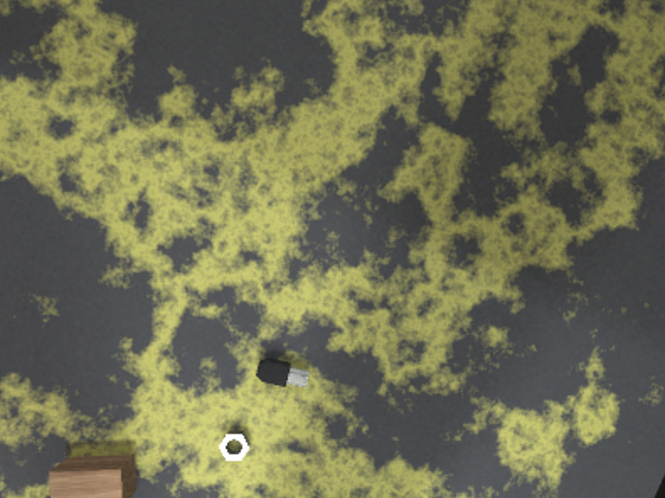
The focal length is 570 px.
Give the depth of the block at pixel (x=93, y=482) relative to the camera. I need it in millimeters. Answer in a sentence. The z-distance from the camera to the block at pixel (x=93, y=482) is 391 mm.
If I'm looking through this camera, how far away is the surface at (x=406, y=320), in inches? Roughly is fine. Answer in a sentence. The distance between the lens and the surface at (x=406, y=320) is 17 in.
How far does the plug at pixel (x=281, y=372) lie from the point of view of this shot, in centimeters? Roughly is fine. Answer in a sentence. Seen from the camera, the plug at pixel (x=281, y=372) lies at a depth of 41 cm.
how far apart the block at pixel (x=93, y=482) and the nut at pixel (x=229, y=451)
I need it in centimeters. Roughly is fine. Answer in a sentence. The straight-line distance between the block at pixel (x=93, y=482) and the nut at pixel (x=229, y=451) is 9 cm.
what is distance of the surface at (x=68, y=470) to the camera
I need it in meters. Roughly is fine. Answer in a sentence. The camera is separated from the surface at (x=68, y=470) by 0.39 m.
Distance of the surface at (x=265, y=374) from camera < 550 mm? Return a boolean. True
